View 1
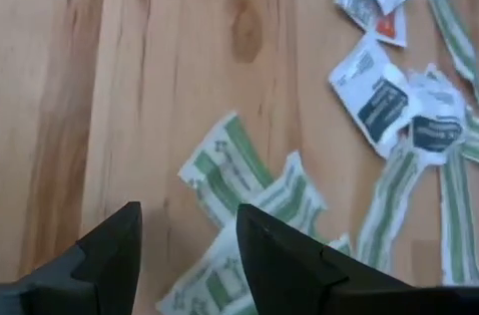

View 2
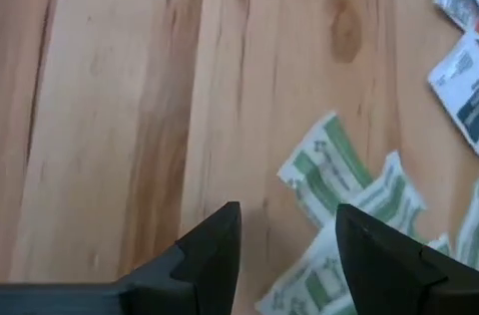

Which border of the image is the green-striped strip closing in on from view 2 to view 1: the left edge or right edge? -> left edge
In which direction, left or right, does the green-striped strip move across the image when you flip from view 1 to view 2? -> right
